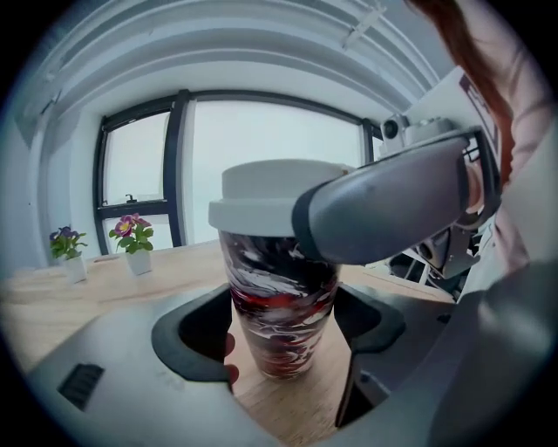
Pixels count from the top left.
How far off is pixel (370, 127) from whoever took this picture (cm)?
101.9 cm.

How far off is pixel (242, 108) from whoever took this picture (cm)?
82.5 cm.

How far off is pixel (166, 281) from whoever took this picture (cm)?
22.8 cm.

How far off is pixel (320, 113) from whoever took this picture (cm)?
96.8 cm.

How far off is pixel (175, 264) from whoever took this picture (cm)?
30.5 cm.

